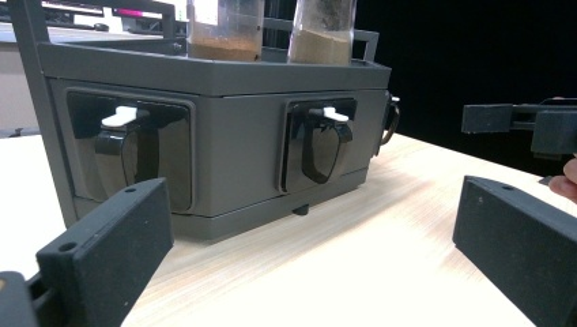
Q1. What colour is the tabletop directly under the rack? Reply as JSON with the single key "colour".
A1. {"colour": "light beige"}

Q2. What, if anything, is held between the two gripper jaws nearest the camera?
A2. Nothing

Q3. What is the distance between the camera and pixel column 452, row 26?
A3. Maybe 86.2 centimeters.

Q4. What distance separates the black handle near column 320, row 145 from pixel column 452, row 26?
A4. 85.9 centimeters or so.

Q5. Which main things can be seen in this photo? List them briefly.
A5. Dark grey rack, clear containers of powder, black handles, gripper jaws, table, part of a hand

